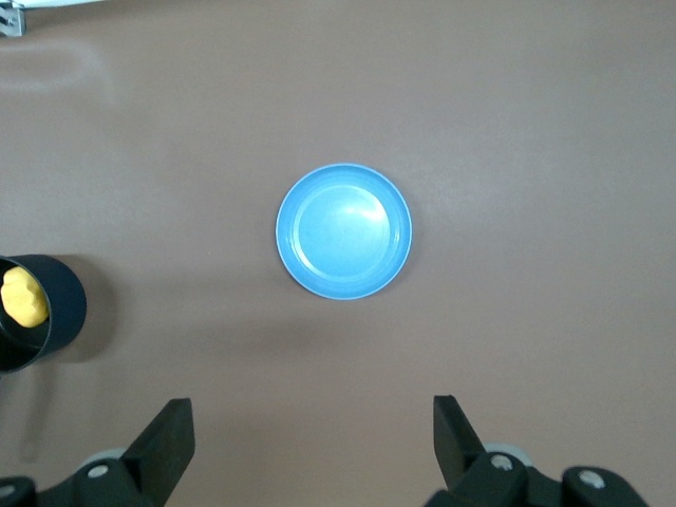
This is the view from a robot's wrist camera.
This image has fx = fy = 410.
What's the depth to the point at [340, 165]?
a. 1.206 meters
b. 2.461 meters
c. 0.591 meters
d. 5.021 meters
c. 0.591 meters
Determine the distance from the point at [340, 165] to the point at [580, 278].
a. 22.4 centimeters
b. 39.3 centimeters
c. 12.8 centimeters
b. 39.3 centimeters
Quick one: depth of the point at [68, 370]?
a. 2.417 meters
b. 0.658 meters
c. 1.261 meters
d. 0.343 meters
b. 0.658 meters
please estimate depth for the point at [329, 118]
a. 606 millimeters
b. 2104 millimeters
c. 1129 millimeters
a. 606 millimeters
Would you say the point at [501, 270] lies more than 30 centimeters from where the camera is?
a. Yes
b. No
a. Yes
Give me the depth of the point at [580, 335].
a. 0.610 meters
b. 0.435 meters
a. 0.610 meters
